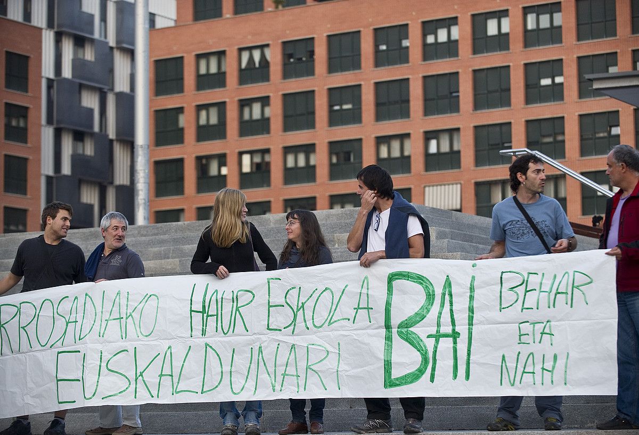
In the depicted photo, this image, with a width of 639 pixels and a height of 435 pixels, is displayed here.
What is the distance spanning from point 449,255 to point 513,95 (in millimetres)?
36301

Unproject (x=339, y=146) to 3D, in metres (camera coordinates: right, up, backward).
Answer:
(0.98, 3.47, -51.28)

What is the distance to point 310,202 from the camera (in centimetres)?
5169

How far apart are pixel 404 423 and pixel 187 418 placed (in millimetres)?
1815

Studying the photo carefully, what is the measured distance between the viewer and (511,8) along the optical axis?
1897 inches

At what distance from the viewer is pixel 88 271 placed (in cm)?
881

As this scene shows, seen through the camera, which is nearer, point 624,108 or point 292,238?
point 292,238

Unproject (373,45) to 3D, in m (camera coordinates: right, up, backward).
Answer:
(2.63, 8.36, -50.84)

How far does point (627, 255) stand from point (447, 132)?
140 ft

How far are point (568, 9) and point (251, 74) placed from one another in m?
16.3

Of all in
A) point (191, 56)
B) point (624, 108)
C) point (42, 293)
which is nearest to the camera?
point (42, 293)

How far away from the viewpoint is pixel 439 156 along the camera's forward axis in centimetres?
4909

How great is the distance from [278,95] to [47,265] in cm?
4450

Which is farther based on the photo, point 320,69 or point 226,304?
point 320,69

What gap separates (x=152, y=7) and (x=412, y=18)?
16723mm

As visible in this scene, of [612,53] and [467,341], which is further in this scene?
[612,53]

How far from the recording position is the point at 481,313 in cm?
757

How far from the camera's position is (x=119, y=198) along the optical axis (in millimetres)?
57875

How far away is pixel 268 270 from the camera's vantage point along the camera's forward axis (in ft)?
27.4

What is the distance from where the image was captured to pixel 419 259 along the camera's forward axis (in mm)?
7727

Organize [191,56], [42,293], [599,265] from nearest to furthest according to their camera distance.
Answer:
[599,265], [42,293], [191,56]

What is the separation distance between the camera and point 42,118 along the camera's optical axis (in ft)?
178

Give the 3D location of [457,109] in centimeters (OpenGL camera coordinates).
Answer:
(644, 506, -4897)
